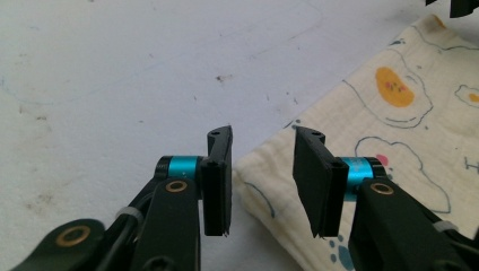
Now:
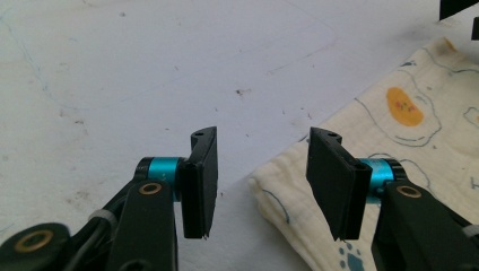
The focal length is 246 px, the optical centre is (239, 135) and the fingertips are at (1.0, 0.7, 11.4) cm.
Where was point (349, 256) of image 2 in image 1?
[340, 249]
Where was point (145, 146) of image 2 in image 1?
[116, 141]
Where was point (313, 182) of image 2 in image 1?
[297, 179]
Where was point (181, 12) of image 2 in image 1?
out of view
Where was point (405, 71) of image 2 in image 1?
[394, 50]
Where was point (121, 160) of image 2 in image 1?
[90, 158]
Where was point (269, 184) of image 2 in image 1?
[251, 176]
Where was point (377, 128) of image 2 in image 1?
[367, 110]
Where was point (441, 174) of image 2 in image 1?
[434, 155]
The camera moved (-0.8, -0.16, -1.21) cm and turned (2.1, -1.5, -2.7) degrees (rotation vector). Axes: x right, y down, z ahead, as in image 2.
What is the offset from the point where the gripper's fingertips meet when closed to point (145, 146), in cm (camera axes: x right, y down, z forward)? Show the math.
Match in image 1: (116, 141)
Lens distortion: small
Corrected for the turn = (116, 141) rotated by (-2.1, 1.5, 2.7) degrees = (123, 144)
Disparity in x = 123 − 145 = -22 px
Pixels from centre = 123 − 239 = -116 px
Depth = (focal length × move right − pixels from centre × move ahead) / disparity = (246 × (-0.8) − (-116) × (-1.21)) / (-22) = (-196.8 − 140.36) / (-22) = -337.16 / (-22) = 15.3 cm
Right of the camera = (x − centre x) × depth / focal length = (145 − 239) × 15.3 / 246 = -5.8 cm
Down from the camera = (y − centre y) × depth / focal length = (146 − 135) × 15.3 / 246 = 0.7 cm
From the fingertips = (right, down, depth) − fingertips = (-5.8, 0.7, 15.3) − (1.0, 0.7, 11.4) = (-6.8, 0.0, 3.9) cm
Between the fingers? no
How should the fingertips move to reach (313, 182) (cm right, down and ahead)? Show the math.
Match in image 1: (297, 179)
Lens distortion: small
Corrected for the turn = (297, 179) rotated by (-2.1, 1.5, 2.7) degrees = (302, 192)
Disparity in x = 302 − 313 = -11 px
Pixels from centre = 302 − 239 = 63 px
Depth = (focal length × move right − pixels from centre × move ahead) / disparity = (246 × (-0.8) − 63 × (-1.21)) / (-11) = (-196.8 − (-76.23)) / (-11) = -120.57 / (-11) = 11.0 cm
Right of the camera = (x − centre x) × depth / focal length = (313 − 239) × 11.0 / 246 = 3.3 cm
Down from the camera = (y − centre y) × depth / focal length = (182 − 135) × 11.0 / 246 = 2.1 cm
From the fingertips = (right, down, depth) − fingertips = (3.3, 2.1, 11.0) − (1.0, 0.7, 11.4) = (2.3, 1.4, -0.4) cm
Between the fingers? maybe
